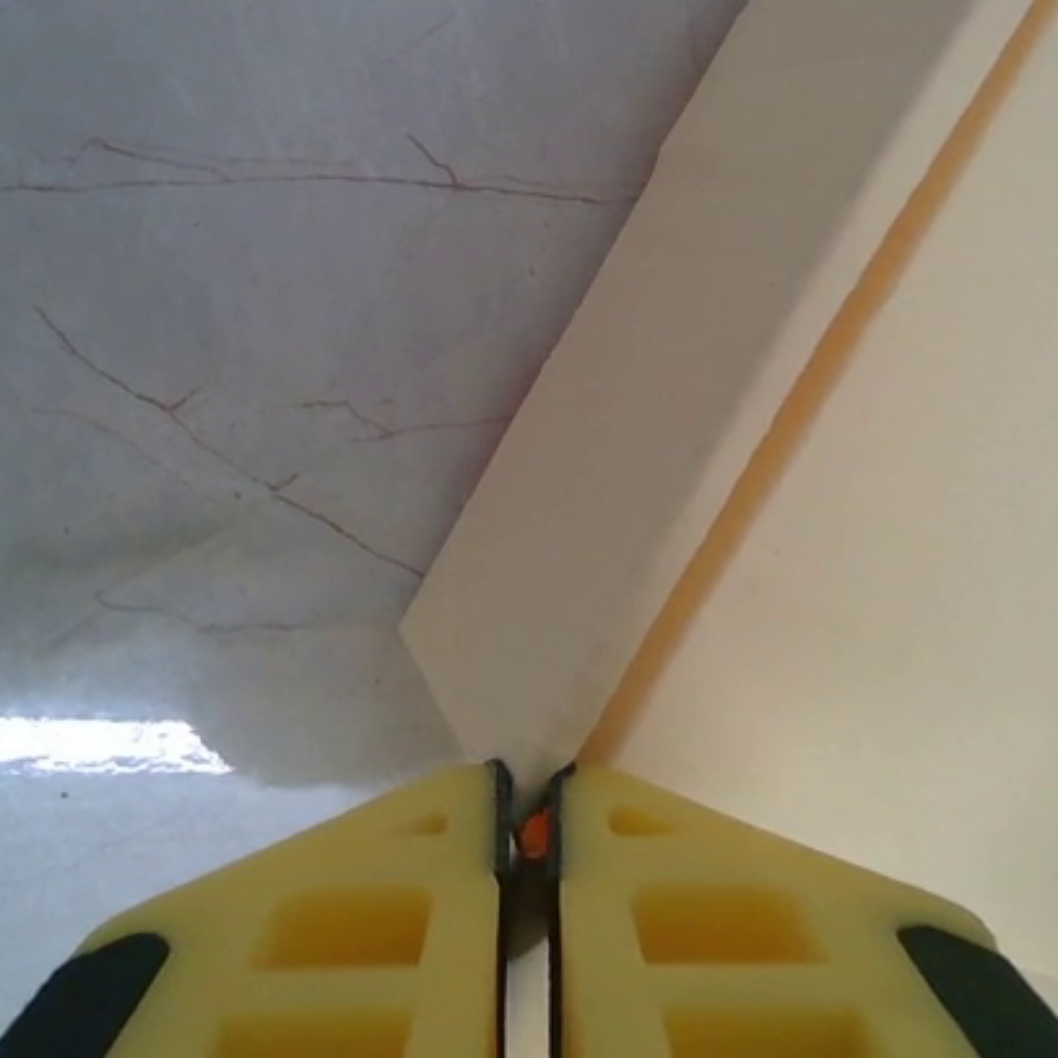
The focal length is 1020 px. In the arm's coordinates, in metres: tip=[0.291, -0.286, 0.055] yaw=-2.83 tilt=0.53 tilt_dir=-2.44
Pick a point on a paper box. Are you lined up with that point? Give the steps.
Paper box: at (911, 523)
Spot straight below the gripper: (378, 656)
Gap right in the picture ≈ 0.039 m
Gap up in the picture ≈ 0.024 m
Picture right, in the arm's axes = (cos(yaw), sin(yaw)) = (cos(-2.83), sin(-2.83)) = (-0.952, -0.307)
Picture up, in the arm's axes = (-sin(yaw), cos(yaw)) = (0.307, -0.952)
Move = gap right · picture right + gap up · picture up = 0.039 · (-0.952, -0.307) + 0.024 · (0.307, -0.952) = (-0.030, -0.035) m
New position = tip + move = (0.291, -0.286) + (-0.030, -0.035) = (0.261, -0.321) m
Distance to move = √((-0.030)² + (-0.035)²) = 0.046 m
Lined up (within 0.02 m)? 0.046 ≥ 0.02, so no
